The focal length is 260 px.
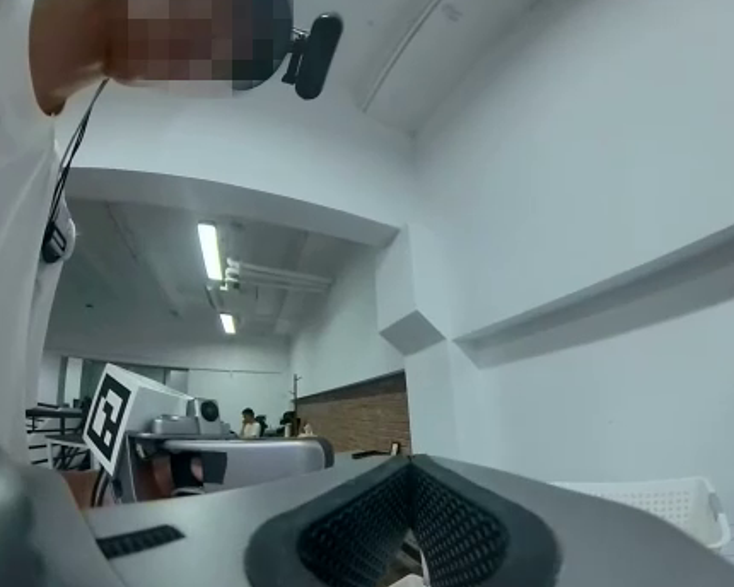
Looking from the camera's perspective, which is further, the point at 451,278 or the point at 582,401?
the point at 451,278

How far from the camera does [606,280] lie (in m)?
0.563

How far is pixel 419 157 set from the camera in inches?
68.11

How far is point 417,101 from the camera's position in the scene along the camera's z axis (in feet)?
5.367

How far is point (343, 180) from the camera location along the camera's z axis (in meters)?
1.427

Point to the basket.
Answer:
[668,502]

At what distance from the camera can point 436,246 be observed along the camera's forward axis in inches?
54.50

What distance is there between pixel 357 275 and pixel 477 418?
1.885 m

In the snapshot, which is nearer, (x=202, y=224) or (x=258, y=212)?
(x=258, y=212)

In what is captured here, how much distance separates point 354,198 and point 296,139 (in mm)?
500

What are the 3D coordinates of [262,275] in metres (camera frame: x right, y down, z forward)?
(-1.338, -0.242, 3.284)

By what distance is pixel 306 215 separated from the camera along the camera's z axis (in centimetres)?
136.7

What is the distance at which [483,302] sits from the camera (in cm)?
101.3

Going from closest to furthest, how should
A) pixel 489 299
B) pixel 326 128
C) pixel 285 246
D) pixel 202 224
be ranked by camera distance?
1. pixel 489 299
2. pixel 326 128
3. pixel 202 224
4. pixel 285 246

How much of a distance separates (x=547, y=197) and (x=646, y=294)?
0.487m

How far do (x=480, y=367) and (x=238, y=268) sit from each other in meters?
2.966

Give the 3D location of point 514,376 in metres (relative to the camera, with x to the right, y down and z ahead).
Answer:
(0.634, 0.352, 0.954)

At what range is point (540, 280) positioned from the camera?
0.773 m
